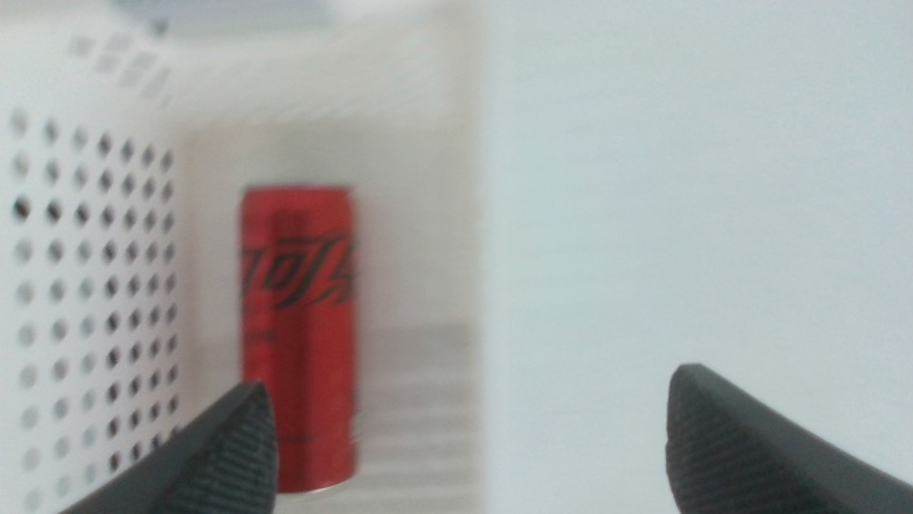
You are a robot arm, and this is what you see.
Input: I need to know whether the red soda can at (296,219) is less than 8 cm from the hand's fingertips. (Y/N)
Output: N
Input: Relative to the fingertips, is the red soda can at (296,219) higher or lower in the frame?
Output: higher
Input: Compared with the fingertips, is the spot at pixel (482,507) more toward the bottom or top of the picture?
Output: bottom
